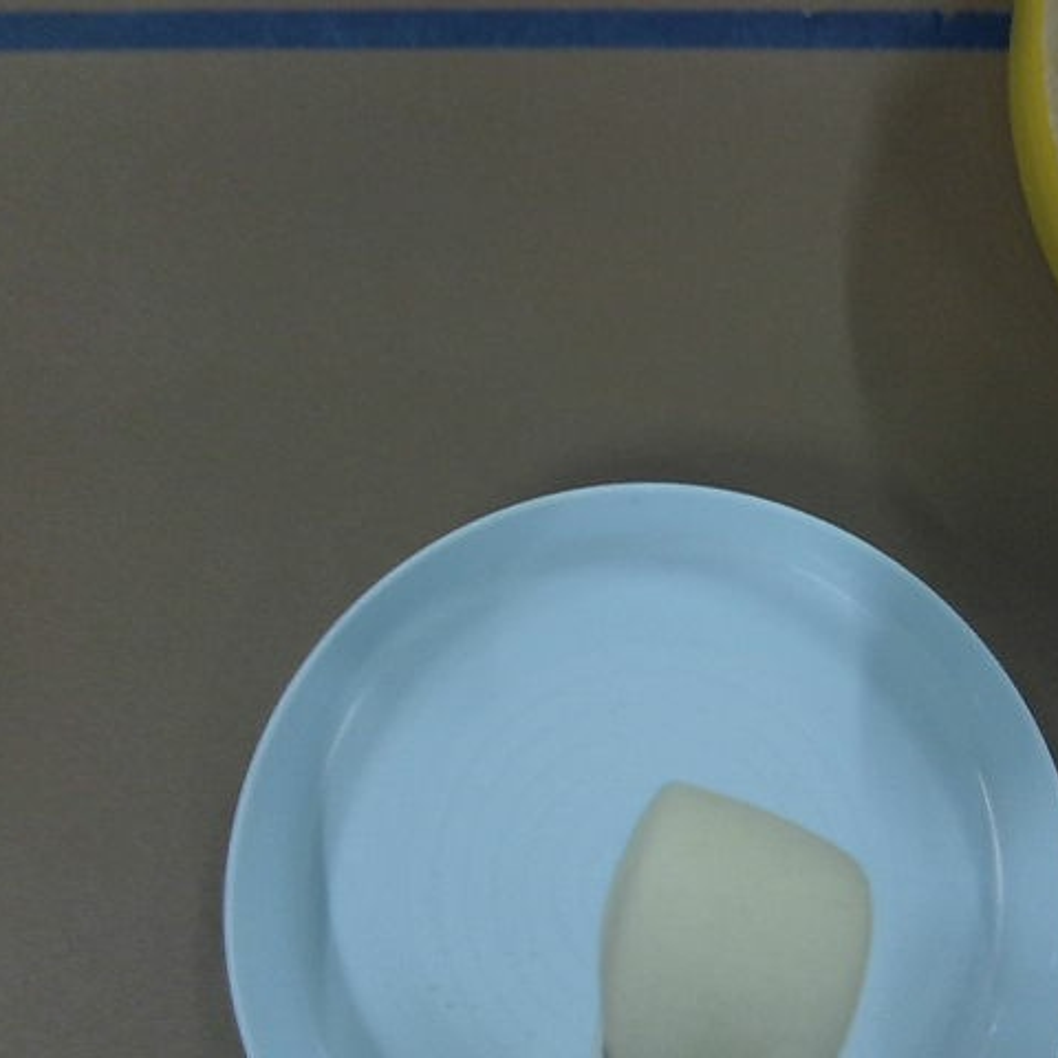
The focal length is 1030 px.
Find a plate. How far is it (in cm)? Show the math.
Position in the image: (589, 649)
Opposite edges: (250, 771), (1054, 771)
Apparent span = 1054 − 250 = 804 px
True span ≈ 17.1 cm
Depth = focal length × true span / apparent span = 1030 × 17.1 / 804 = 21.9 cm
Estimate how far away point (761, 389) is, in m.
0.24
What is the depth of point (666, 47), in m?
0.25
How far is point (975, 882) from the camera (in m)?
0.23
